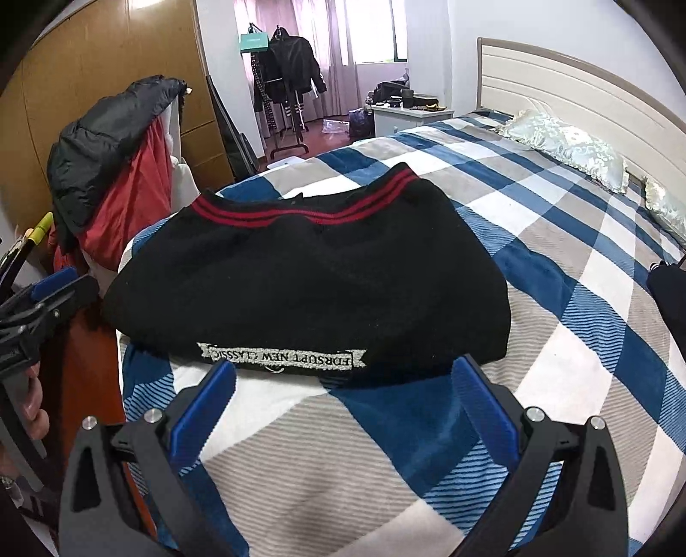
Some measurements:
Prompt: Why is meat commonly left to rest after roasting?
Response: Resting allows the juices to redistribute so that the meat remains moist when it is carved.

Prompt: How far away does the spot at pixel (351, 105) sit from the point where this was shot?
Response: In camera coordinates, the spot at pixel (351, 105) has a depth of 133.8 inches.

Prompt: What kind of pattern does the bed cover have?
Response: The bed cover has a checked pattern in blue, white and grey.

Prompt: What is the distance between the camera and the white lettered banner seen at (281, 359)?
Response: The depth at the white lettered banner seen at (281, 359) is 10.2 inches.

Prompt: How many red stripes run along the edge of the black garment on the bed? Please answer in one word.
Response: Two

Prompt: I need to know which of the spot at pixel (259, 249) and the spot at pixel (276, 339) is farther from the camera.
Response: Of the pair the spot at pixel (259, 249) and the spot at pixel (276, 339), the one farther out is the spot at pixel (259, 249).

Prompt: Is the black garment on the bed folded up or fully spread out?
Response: The black garment is folded up.

